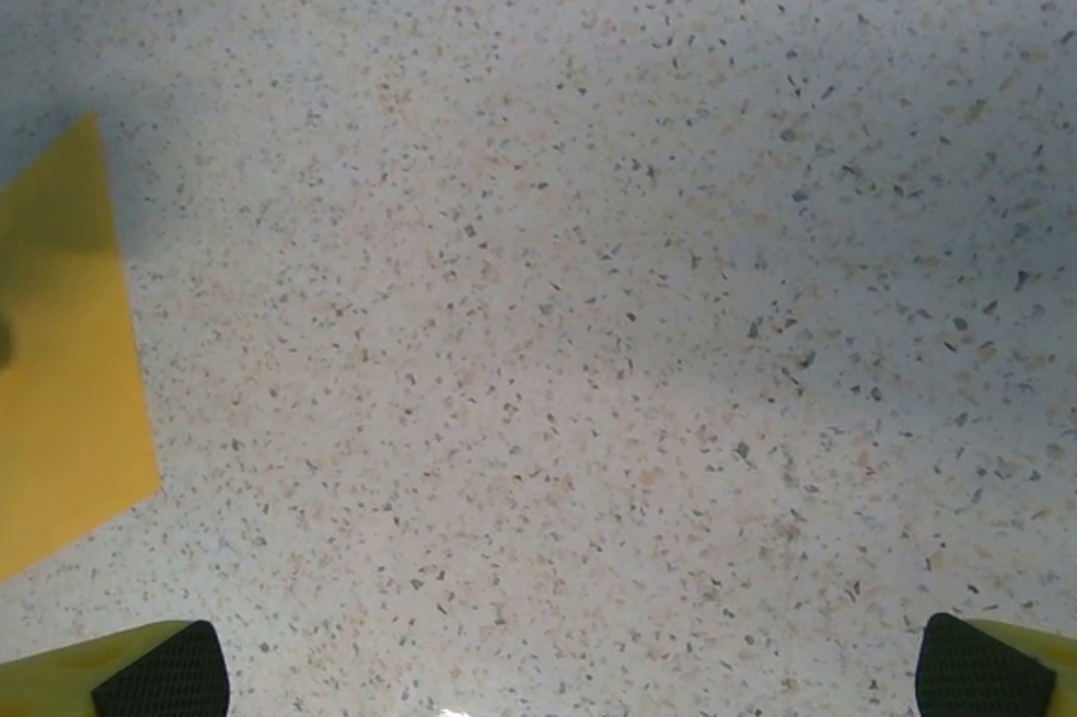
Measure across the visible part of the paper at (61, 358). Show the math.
Physical size ≈ 19.8 cm
Opposite edges: (61, 138), (61, 547)
Apparent size = 547 − 138 = 409 px
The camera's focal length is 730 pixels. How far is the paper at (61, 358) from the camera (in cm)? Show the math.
Depth = focal length × physical size / apparent size = 730 × 19.8 / 409 = 35.3 cm
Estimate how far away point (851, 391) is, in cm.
17.8
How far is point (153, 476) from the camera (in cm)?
29.3
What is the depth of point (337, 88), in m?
0.271
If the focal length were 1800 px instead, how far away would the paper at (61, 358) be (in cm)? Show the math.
Depth = focal length × physical size / apparent size = 1800 × 19.8 / 409 = 87.1 cm
